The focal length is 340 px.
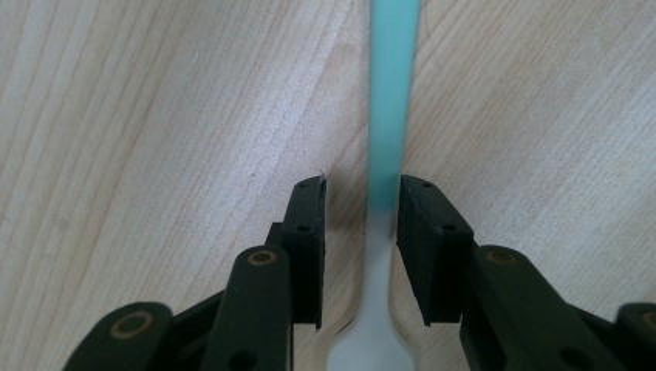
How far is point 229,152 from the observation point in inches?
4.65

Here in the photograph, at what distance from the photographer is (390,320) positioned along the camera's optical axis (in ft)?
0.363

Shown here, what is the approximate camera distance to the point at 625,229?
0.107 metres

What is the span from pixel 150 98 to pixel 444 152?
0.103 meters

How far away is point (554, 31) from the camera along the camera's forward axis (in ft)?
0.323

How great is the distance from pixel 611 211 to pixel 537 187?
0.079ft

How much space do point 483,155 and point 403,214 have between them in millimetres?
38

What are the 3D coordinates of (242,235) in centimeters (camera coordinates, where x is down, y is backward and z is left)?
(1.8, -12.4, 3.2)

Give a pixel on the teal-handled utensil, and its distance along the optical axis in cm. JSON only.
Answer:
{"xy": [390, 101], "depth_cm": 10.6}

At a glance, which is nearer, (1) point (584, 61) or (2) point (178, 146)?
(1) point (584, 61)

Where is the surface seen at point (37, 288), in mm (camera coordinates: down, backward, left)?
(43, -139, 121)

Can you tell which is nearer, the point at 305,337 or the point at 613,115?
the point at 613,115

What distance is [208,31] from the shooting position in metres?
0.111

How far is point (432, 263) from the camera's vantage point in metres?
0.073

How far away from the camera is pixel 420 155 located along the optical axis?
11.0 centimetres

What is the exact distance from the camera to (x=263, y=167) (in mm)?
118

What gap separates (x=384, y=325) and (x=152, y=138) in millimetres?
104
